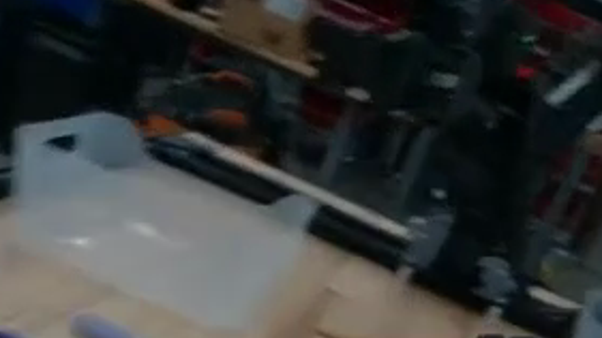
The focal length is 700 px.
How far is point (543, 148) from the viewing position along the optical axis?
69.7 centimetres

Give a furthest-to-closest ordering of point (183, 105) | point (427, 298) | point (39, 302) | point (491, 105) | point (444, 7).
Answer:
point (183, 105)
point (427, 298)
point (491, 105)
point (444, 7)
point (39, 302)

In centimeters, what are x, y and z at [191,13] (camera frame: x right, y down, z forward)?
(-42.2, -62.3, 308.2)

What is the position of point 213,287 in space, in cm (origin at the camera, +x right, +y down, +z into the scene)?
(-6.1, 8.6, 51.4)

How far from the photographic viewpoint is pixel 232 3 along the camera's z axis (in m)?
2.935

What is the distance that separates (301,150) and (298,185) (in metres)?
2.806

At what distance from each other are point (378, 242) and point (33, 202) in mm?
374

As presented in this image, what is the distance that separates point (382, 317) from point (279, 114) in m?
2.709

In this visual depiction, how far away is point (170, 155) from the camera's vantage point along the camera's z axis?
32.06 inches

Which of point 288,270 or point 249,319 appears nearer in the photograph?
point 249,319

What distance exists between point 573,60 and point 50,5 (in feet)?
9.854

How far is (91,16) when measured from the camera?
10.953 feet

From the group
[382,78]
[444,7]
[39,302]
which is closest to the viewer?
[39,302]

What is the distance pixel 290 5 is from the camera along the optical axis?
115.71 inches

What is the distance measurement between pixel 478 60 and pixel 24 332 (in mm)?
389

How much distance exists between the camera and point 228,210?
2.447 ft

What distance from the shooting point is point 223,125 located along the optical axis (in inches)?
111.37

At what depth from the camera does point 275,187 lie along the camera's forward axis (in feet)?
2.804

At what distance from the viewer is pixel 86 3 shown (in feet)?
10.957

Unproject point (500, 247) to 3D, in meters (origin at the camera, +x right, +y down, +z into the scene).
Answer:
(0.218, 0.084, 0.739)

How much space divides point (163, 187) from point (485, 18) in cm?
36.0

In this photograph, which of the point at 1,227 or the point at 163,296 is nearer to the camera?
the point at 163,296

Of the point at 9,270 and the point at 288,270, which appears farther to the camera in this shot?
the point at 288,270
